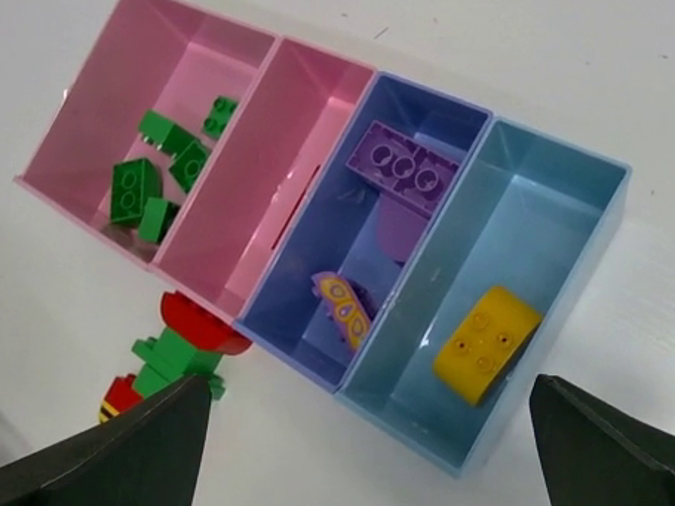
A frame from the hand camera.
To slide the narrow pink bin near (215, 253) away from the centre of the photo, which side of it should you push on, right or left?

right

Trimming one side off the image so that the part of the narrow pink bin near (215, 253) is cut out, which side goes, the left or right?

left

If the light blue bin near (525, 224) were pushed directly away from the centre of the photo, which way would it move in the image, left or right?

right

